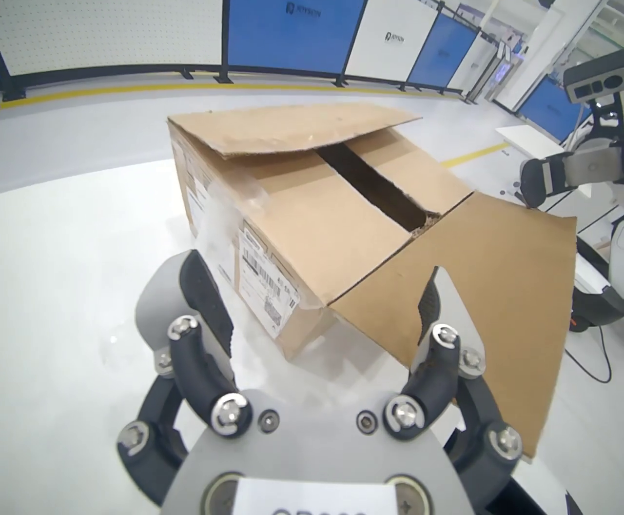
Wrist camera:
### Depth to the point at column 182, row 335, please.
About 75 millimeters.

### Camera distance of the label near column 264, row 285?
Roughly 215 millimeters.

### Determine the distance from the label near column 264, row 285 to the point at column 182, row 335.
About 139 millimeters.

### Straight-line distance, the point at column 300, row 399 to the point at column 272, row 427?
Roughly 221 millimeters in a straight line.

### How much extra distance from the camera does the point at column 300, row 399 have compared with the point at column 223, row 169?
by 57 millimeters

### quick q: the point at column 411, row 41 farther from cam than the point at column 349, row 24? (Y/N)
Y.

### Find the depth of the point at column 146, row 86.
That's 1718 millimeters.

